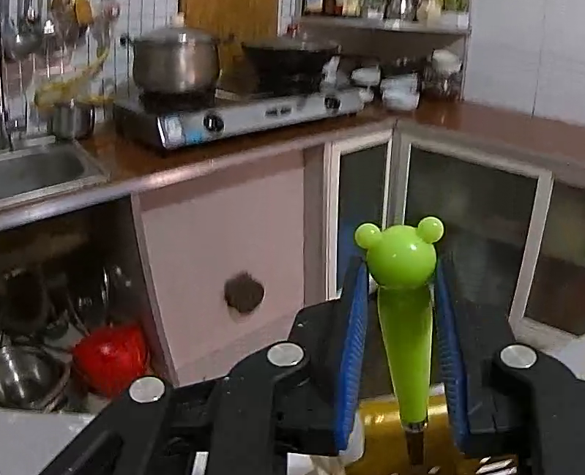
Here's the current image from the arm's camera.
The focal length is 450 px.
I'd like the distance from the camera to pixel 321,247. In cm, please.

141.3 cm

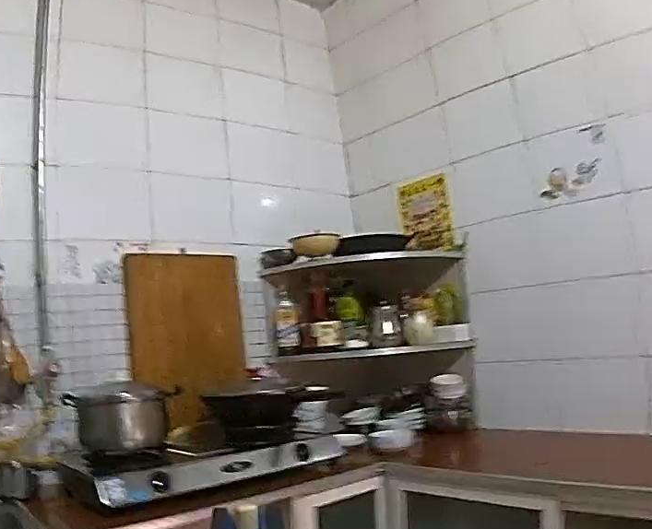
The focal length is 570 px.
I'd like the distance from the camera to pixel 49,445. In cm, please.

145.1 cm

